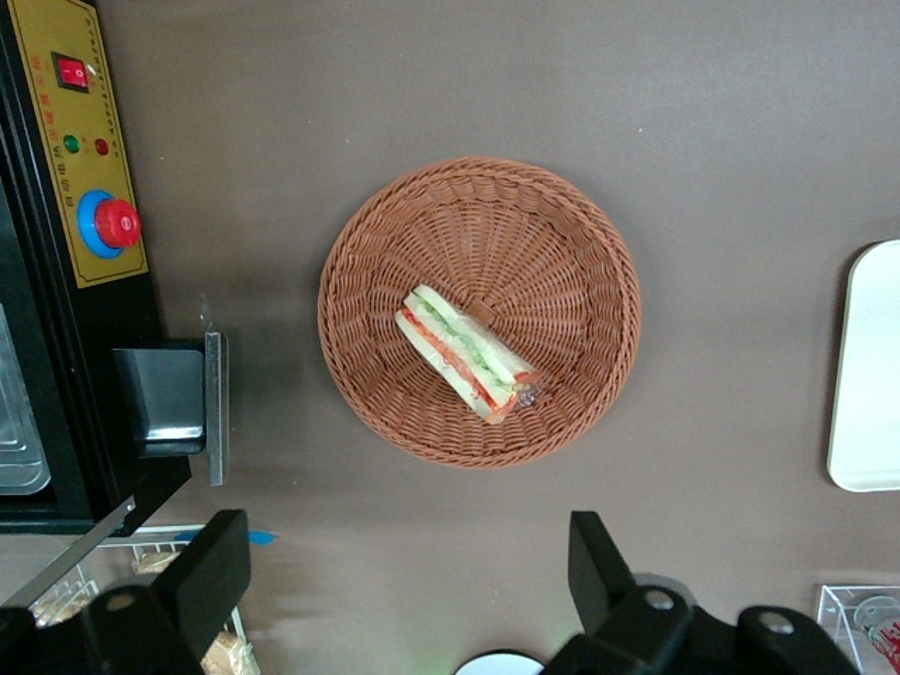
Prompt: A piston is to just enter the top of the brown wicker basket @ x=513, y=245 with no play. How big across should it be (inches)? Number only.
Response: 11

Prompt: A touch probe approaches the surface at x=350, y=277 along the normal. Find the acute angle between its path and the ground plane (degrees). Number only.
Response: 31

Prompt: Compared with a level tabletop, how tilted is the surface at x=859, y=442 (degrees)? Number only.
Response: 1

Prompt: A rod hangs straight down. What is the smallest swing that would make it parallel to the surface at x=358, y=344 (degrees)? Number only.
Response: 32

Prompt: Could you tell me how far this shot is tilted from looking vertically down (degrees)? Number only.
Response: 19

